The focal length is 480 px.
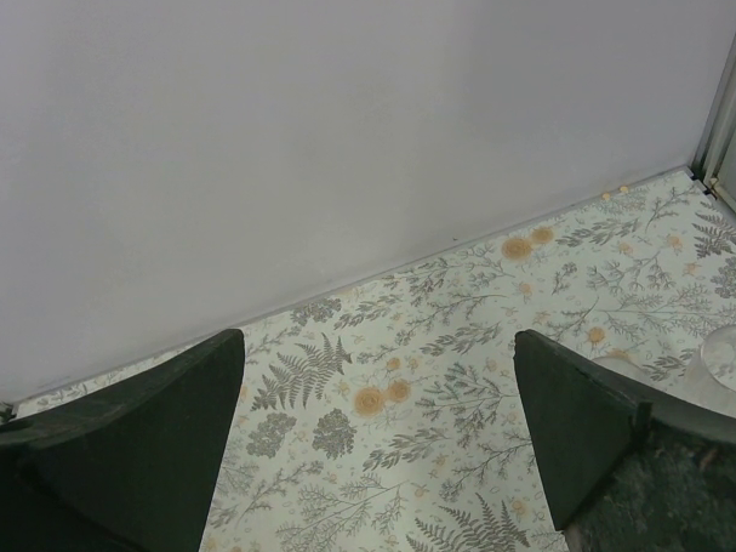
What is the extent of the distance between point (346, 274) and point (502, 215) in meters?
0.24

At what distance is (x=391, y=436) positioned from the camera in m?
0.57

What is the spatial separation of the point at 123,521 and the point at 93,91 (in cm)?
45.9

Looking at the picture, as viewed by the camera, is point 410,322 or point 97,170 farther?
point 410,322

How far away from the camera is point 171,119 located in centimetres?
46.9

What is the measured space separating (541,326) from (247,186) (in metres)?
0.39

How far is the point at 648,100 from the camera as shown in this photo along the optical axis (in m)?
0.56

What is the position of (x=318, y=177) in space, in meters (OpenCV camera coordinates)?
(-0.058, -0.115, 0.559)

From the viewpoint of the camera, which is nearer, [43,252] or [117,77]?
[117,77]

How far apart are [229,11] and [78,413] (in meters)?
0.41

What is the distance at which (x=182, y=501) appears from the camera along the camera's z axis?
0.347ft

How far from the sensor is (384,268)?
0.71 m

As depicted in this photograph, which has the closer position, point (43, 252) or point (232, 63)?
point (232, 63)

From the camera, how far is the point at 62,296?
0.64 metres

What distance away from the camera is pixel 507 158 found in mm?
589

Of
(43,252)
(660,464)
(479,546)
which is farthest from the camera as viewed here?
(43,252)

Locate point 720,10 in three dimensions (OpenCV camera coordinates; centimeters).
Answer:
(36.7, -27.7, 48.5)

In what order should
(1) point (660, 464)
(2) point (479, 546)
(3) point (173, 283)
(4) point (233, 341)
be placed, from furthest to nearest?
(3) point (173, 283) → (2) point (479, 546) → (4) point (233, 341) → (1) point (660, 464)

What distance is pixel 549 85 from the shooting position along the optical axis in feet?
1.70

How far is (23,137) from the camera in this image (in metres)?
0.46

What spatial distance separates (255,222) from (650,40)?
48.8 centimetres

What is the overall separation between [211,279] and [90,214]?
174mm

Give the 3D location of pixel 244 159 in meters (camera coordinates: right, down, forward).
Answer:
(-0.134, -0.126, 0.520)
